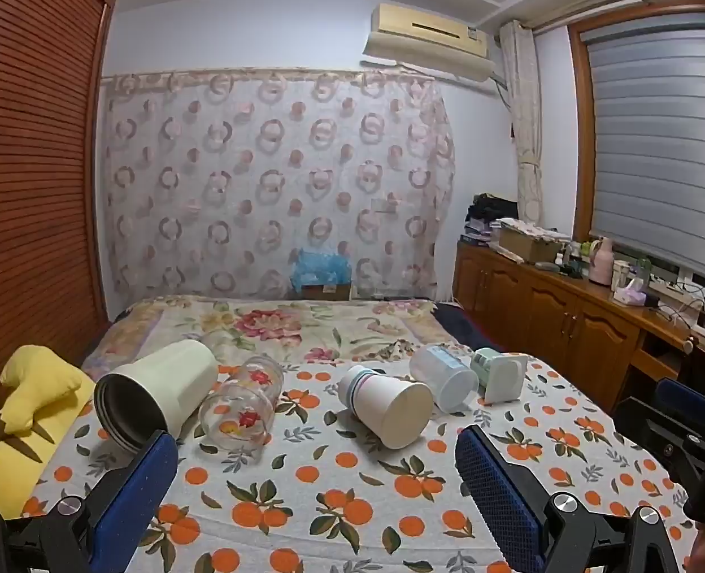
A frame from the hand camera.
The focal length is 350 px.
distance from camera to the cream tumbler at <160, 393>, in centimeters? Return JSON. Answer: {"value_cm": 25.3}
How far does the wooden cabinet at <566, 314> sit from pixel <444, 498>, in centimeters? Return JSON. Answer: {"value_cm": 150.8}
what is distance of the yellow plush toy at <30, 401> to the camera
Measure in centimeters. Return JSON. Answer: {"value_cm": 34.9}
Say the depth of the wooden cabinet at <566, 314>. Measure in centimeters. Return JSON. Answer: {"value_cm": 143.0}
